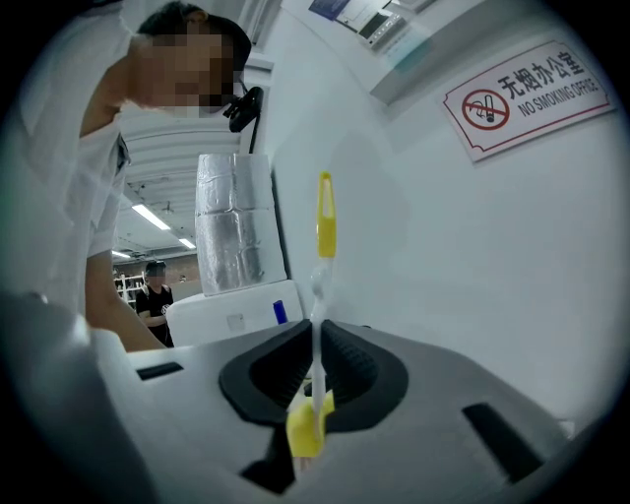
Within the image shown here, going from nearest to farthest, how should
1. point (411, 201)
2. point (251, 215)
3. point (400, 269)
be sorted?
point (411, 201)
point (400, 269)
point (251, 215)

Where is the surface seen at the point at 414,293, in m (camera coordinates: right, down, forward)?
(0.160, 0.076, 0.210)

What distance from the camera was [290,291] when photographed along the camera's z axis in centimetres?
58.5

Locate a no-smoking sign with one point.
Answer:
(536,93)

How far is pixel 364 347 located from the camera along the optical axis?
6.5 cm

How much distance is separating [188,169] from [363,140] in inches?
99.37

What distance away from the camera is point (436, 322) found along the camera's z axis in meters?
0.176

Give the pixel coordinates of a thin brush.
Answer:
(324,213)

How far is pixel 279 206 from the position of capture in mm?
703

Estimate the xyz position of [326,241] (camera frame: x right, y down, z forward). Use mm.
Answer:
(8, -5, 125)

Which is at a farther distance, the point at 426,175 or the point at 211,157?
the point at 211,157

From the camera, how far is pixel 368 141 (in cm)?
24.9

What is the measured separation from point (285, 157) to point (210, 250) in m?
0.513

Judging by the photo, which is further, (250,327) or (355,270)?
(250,327)

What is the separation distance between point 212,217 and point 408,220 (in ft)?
2.253

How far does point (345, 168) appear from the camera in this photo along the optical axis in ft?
1.035

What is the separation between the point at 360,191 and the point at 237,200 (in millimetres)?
562

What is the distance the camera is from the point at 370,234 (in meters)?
0.280

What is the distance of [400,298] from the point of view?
234 millimetres
